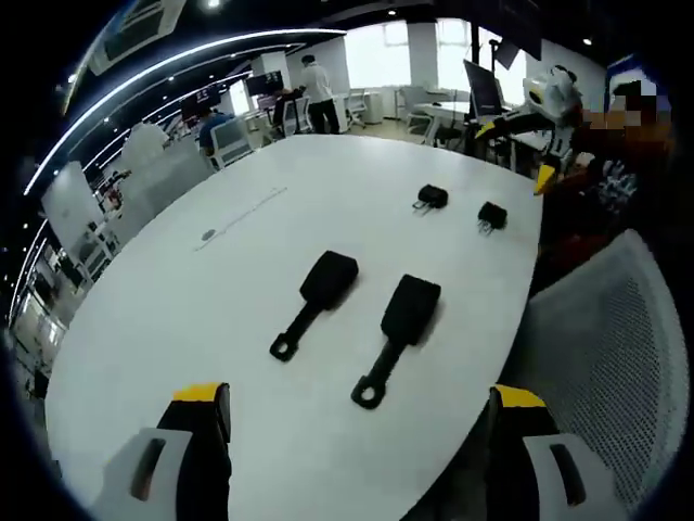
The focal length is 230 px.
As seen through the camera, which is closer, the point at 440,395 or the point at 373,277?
the point at 440,395

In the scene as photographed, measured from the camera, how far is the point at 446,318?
0.286 m

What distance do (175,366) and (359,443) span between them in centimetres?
31.9

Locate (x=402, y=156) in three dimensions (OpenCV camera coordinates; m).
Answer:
(0.136, -0.353, 0.609)

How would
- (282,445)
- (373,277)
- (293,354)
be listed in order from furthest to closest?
(373,277) > (293,354) > (282,445)

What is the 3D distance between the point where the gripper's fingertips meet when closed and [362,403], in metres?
0.144

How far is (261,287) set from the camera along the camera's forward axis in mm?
358

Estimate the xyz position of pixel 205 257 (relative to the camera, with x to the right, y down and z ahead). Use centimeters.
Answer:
(-33.7, -4.0, 43.1)

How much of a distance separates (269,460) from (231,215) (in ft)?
1.801

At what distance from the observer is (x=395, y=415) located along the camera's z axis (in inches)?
8.65

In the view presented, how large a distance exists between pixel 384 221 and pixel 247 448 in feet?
1.400

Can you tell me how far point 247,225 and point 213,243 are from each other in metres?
0.097

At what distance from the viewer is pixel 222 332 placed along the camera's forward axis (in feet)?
1.019

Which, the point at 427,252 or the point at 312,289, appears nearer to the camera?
the point at 312,289

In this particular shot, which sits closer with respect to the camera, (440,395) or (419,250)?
(440,395)

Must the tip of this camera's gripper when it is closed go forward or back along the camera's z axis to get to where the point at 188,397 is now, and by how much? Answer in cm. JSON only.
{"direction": "back", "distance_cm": 4.8}

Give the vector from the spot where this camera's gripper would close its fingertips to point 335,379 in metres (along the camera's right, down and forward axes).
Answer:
(-0.029, 0.065, 0.139)

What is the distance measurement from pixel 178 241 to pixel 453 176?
77.1 cm

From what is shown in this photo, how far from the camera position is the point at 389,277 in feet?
1.114

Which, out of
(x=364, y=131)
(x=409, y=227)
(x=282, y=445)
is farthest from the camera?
(x=364, y=131)

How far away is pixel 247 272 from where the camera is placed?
1.258ft

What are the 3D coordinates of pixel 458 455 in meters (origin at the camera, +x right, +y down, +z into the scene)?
(0.111, 0.196, 0.176)

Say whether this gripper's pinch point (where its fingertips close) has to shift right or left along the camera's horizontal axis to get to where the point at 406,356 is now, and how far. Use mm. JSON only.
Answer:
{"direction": "right", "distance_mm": 56}

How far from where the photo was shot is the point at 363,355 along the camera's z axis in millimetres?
270

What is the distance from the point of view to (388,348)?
0.266 meters

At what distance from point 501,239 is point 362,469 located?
0.418 m

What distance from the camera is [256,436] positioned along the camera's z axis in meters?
0.212
